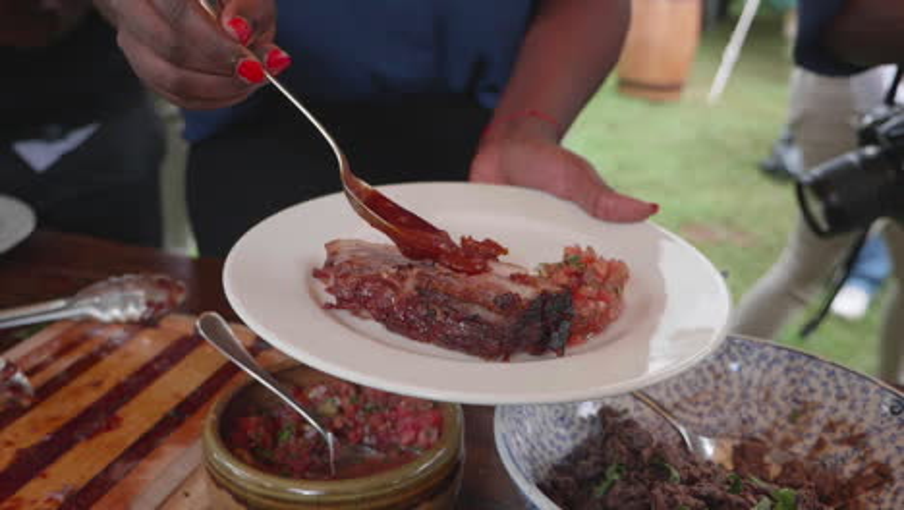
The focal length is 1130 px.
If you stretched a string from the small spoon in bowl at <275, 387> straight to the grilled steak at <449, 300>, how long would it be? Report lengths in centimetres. 9.8cm
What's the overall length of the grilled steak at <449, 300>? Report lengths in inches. 5.2in
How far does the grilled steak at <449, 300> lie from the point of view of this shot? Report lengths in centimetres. 57.9cm
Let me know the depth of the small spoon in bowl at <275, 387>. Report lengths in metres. 0.558m
